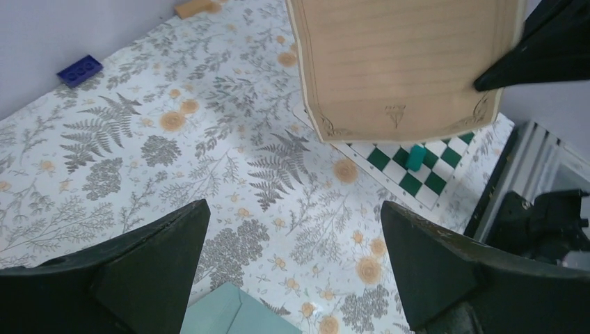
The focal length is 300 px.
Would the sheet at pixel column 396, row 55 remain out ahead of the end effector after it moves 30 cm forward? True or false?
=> False.
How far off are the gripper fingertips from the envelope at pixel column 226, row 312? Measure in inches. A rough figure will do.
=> 13
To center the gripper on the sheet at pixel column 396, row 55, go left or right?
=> right
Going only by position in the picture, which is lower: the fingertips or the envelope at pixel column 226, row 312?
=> The envelope at pixel column 226, row 312.
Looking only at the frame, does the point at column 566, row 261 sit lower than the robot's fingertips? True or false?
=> True.
